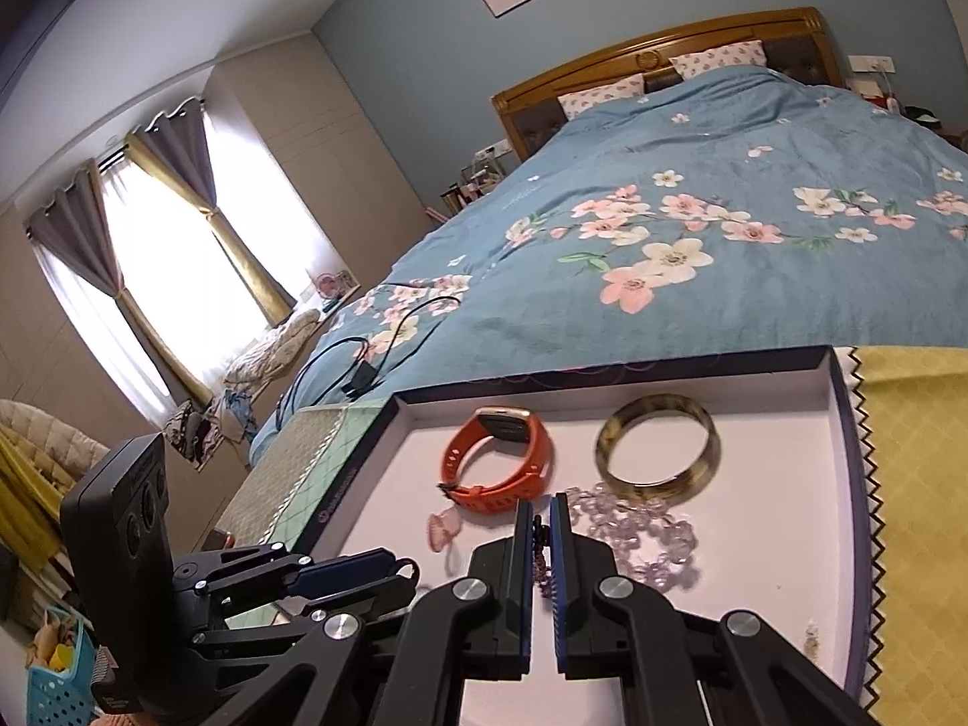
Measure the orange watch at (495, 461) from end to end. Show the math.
Physical size ≈ 6.2 cm
Edge pixels: (485, 513), (507, 406)
Apparent size = √((507 − 485)² + (513 − 406)²) = 109 px
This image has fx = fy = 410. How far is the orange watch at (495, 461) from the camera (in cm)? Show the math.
Distance = focal length × physical size / apparent size = 410 × 6.2 / 109 = 23.3 cm
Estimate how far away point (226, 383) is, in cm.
182.6
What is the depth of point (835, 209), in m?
0.448
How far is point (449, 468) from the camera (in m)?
0.242
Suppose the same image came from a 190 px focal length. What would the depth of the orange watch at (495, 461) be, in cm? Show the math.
Distance = focal length × physical size / apparent size = 190 × 6.2 / 109 = 10.8 cm
